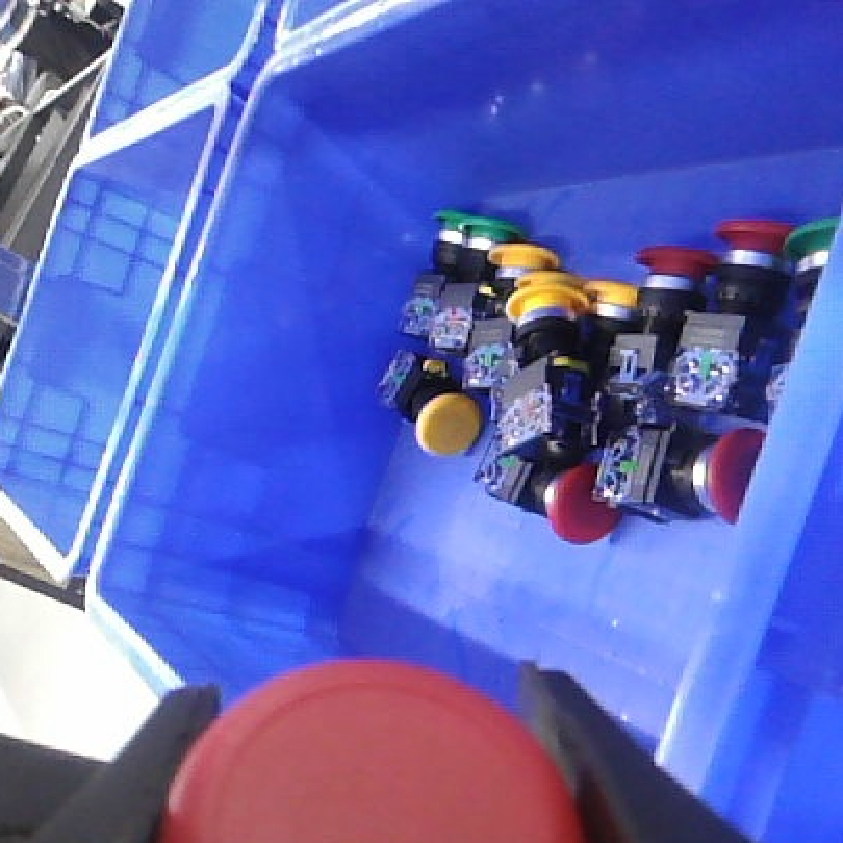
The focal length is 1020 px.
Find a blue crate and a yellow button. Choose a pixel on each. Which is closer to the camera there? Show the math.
Blue crate: pixel (136, 198), depth: about 95.9 cm
Yellow button: pixel (450, 417), depth: about 56.0 cm
Comparison: 56.0 < 95.9
Closer to the camera: yellow button
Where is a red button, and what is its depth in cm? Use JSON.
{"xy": [371, 837], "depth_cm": 8.2}
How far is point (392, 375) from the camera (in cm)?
60.9
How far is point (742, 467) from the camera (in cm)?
38.6
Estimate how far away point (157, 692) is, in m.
0.46
